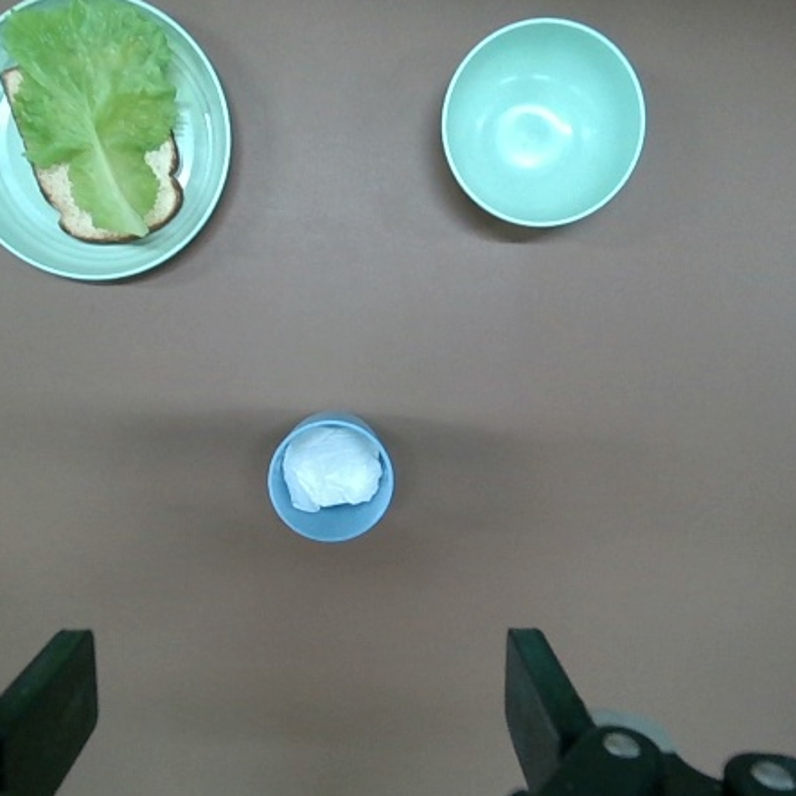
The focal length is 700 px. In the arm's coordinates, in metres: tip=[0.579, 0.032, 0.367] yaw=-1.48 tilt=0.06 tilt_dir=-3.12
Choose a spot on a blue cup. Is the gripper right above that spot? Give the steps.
Blue cup: at (344, 521)
Spot straight below the gripper: (335, 389)
Error right in the picture ~ 0.006 m
Error up in the picture ~ -0.080 m
Picture right, in the arm's axes = (cos(yaw), sin(yaw)) = (cos(-1.48), sin(-1.48)) = (0.091, -0.996)
Picture up, in the arm's axes = (-sin(yaw), cos(yaw)) = (0.996, 0.091)
Move = error right * picture right + error up * picture up = 0.006 * (0.091, -0.996) + (-0.080) * (0.996, 0.091) = (-0.079, -0.013) m
Goal = tip + move = (0.579, 0.032) + (-0.079, -0.013) = (0.500, 0.019) m
Length of the move = sqrt((-0.079)**2 + (-0.013)**2) = 0.080 m
Lined up (within 0.02 m)? 0.080 >= 0.02, so no
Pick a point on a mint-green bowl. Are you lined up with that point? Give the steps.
Mint-green bowl: at (543, 114)
Spot straight below the gripper: (335, 389)
Error right in the picture ~ 0.153 m
Error up in the picture ~ 0.198 m
Picture right, in the arm's axes = (cos(yaw), sin(yaw)) = (cos(-1.48), sin(-1.48)) = (0.091, -0.996)
Picture up, in the arm's axes = (-sin(yaw), cos(yaw)) = (0.996, 0.091)
Move = error right * picture right + error up * picture up = 0.153 * (0.091, -0.996) + 0.198 * (0.996, 0.091) = (0.211, -0.134) m
Goal = tip + move = (0.579, 0.032) + (0.211, -0.134) = (0.790, -0.102) m
Length of the move = sqrt(0.211**2 + (-0.134)**2) = 0.250 m
Lined up (within 0.02 m)? 0.250 >= 0.02, so no
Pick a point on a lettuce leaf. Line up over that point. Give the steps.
Lettuce leaf: at (96, 105)
Spot straight below the gripper: (335, 389)
Error right in the picture ~ -0.159 m
Error up in the picture ~ 0.205 m
Picture right, in the arm's axes = (cos(yaw), sin(yaw)) = (cos(-1.48), sin(-1.48)) = (0.091, -0.996)
Picture up, in the arm's axes = (-sin(yaw), cos(yaw)) = (0.996, 0.091)
Move = error right * picture right + error up * picture up = -0.159 * (0.091, -0.996) + 0.205 * (0.996, 0.091) = (0.190, 0.177) m
Goal = tip + move = (0.579, 0.032) + (0.190, 0.177) = (0.769, 0.209) m
Length of the move = sqrt(0.190**2 + 0.177**2) = 0.260 m
Lined up already (within 0.02 m)? 0.260 >= 0.02, so no
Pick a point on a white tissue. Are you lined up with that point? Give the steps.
White tissue: at (331, 468)
Spot straight below the gripper: (335, 389)
Error right in the picture ~ -0.003 m
Error up in the picture ~ -0.045 m
Picture right, in the arm's axes = (cos(yaw), sin(yaw)) = (cos(-1.48), sin(-1.48)) = (0.091, -0.996)
Picture up, in the arm's axes = (-sin(yaw), cos(yaw)) = (0.996, 0.091)
Move = error right * picture right + error up * picture up = -0.003 * (0.091, -0.996) + (-0.045) * (0.996, 0.091) = (-0.045, -0.001) m
Goal = tip + move = (0.579, 0.032) + (-0.045, -0.001) = (0.534, 0.031) m
Length of the move = sqrt((-0.045)**2 + (-0.001)**2) = 0.045 m
Lined up (within 0.02 m)? 0.045 >= 0.02, so no
